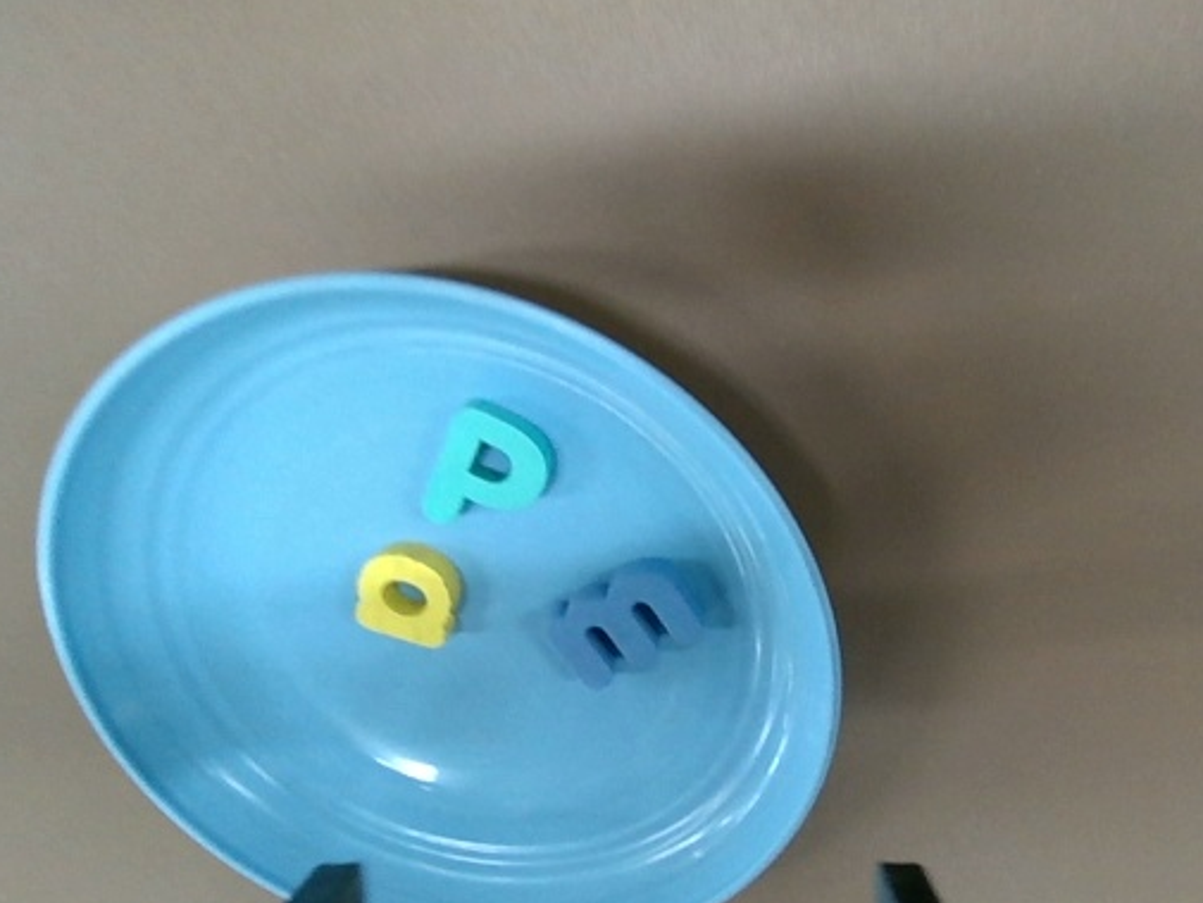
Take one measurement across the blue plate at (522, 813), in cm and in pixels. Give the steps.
True span ≈ 19.3 cm
Edges: (55, 453), (823, 772)
Apparent span = √((823 − 55)² + (772 − 453)²) = 832 px
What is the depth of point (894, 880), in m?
0.142
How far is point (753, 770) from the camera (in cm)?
24.2
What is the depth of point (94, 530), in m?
0.224
